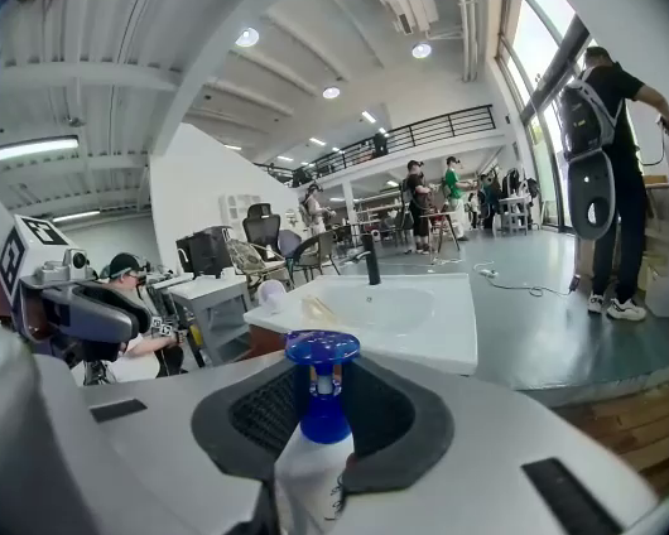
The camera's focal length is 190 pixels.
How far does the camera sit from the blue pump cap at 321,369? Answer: 0.10 m.
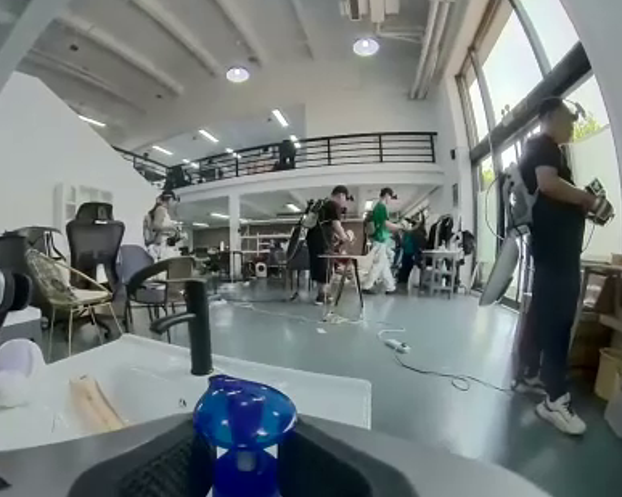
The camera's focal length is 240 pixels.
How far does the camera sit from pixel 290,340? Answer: 1.89 m.
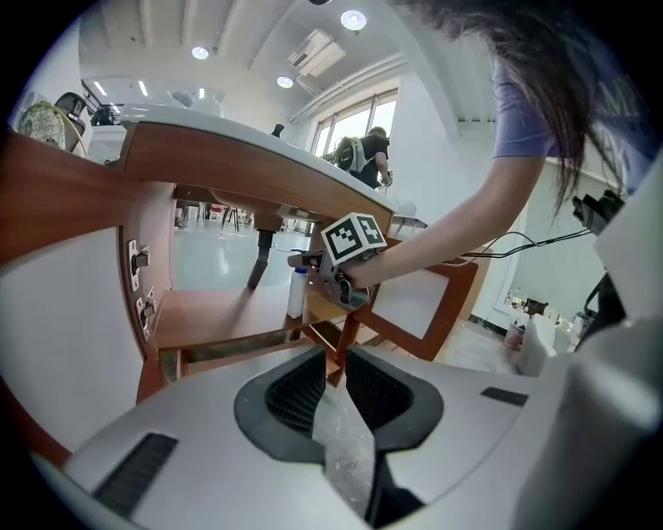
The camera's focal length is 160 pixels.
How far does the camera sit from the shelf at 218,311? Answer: 0.31 m.
